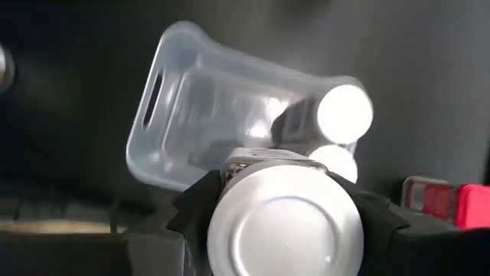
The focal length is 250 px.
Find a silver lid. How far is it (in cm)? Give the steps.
Pixel: (229, 201)
Opposite edges: (211, 217), (359, 217)
Size in pixels = 359 − 211 = 148 px
Physical size ≈ 4.3 cm
Depth = focal length × physical size / size in pixels = 250 × 4.3 / 148 = 7.3 cm
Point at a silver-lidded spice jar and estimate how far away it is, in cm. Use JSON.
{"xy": [282, 227], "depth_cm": 7.0}
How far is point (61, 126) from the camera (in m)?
0.275
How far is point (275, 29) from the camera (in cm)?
31.5
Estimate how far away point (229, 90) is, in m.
0.301
